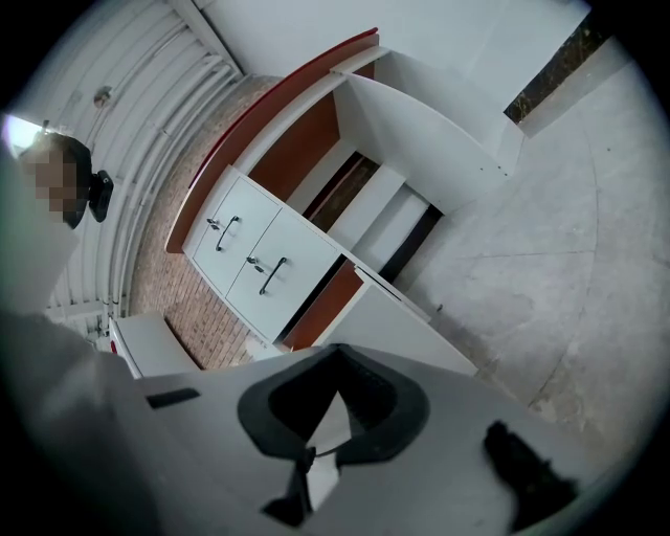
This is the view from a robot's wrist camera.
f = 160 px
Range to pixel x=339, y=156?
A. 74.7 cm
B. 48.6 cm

A

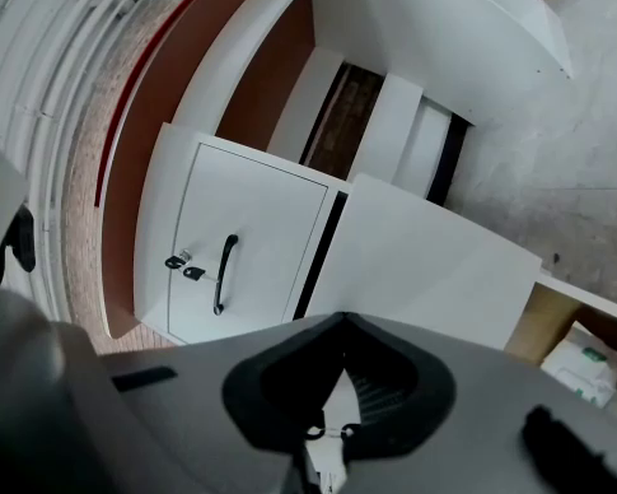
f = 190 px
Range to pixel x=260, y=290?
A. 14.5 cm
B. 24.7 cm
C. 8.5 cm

B

